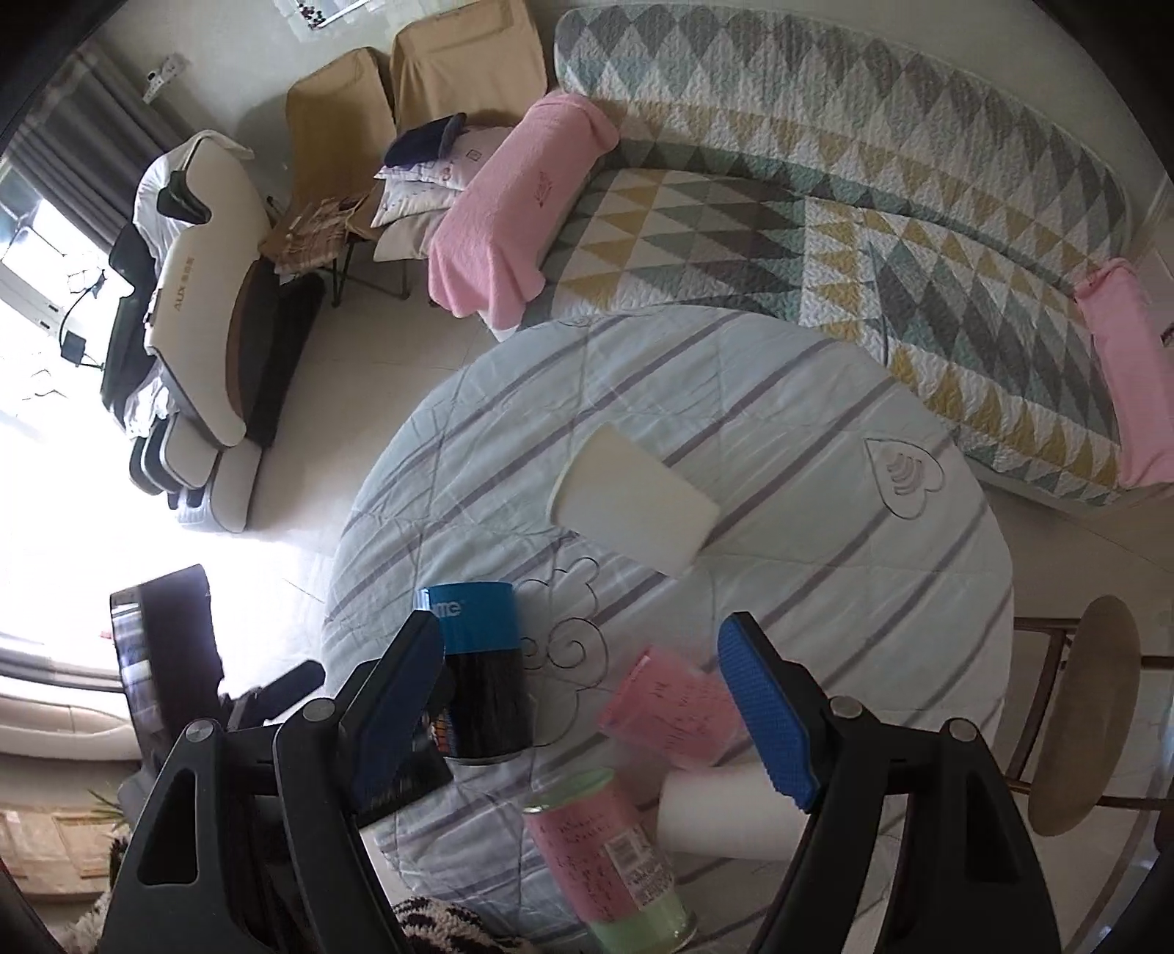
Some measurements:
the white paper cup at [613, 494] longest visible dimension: 0.09 metres
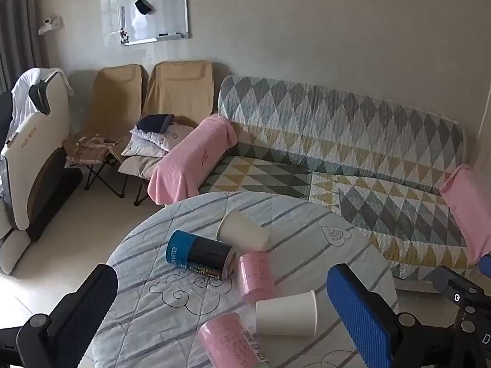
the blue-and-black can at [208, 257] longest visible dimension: 0.12 metres
